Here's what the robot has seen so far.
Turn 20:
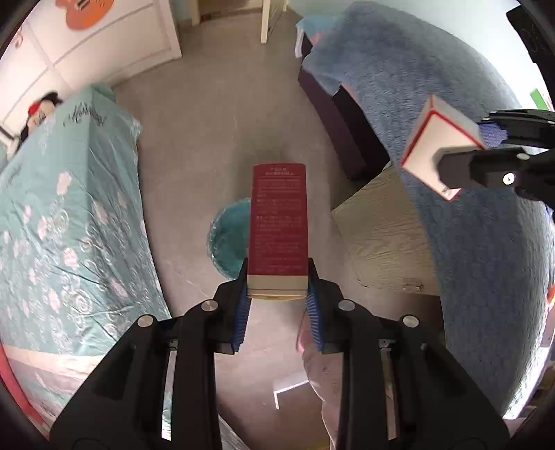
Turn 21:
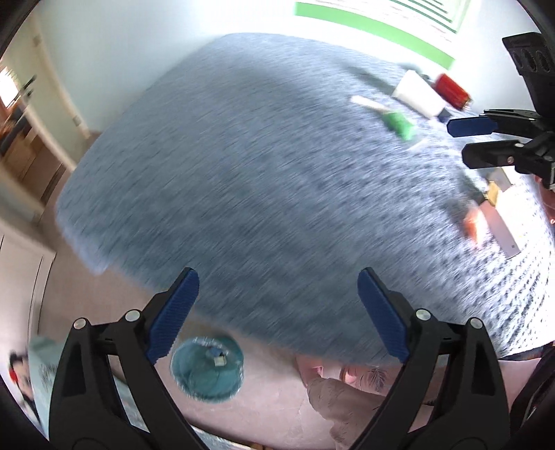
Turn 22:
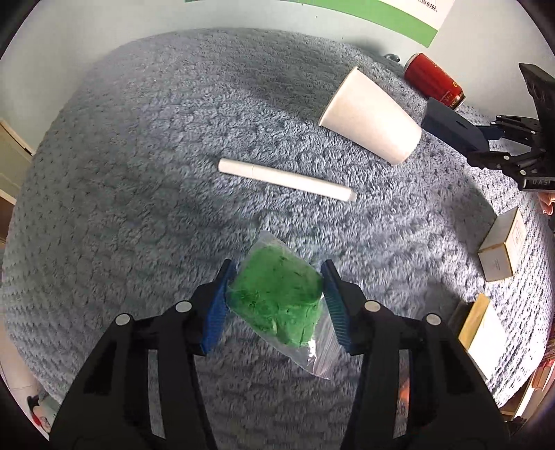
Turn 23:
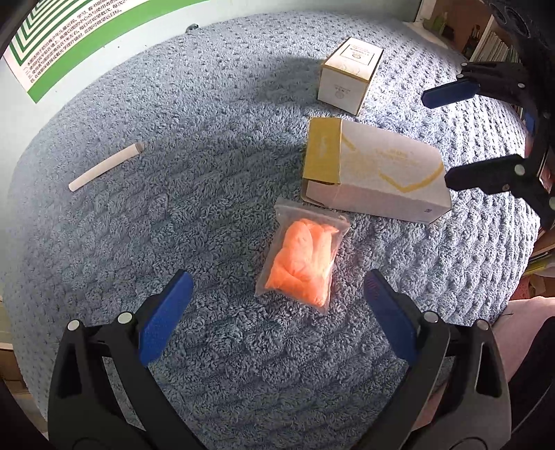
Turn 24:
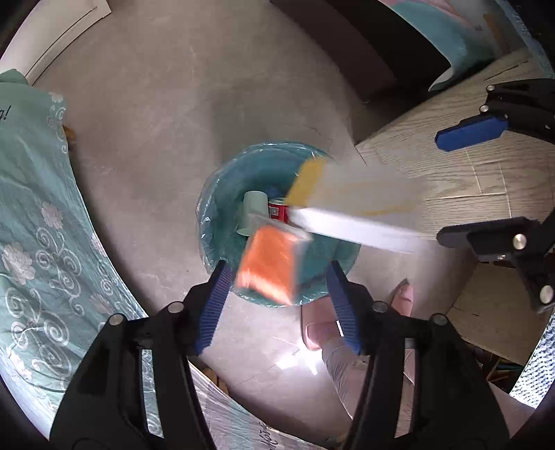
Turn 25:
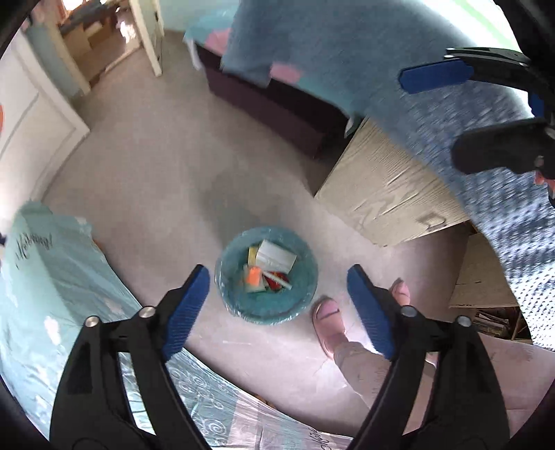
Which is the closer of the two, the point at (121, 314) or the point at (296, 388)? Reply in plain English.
That's the point at (121, 314).
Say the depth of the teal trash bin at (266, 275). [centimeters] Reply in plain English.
It's 62.8 cm away.
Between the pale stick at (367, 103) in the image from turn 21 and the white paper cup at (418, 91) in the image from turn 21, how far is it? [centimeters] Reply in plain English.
My estimate is 11.3 cm.
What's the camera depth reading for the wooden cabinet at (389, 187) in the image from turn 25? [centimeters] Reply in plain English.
Approximately 46.6 cm.
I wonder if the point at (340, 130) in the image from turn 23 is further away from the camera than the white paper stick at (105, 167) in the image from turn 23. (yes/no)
No.
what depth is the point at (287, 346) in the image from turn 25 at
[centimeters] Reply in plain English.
It's about 67.4 cm away.
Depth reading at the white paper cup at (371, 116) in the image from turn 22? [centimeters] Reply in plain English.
Around 15.3 cm.
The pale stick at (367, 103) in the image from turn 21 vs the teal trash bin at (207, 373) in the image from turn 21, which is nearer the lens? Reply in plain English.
The pale stick is closest.
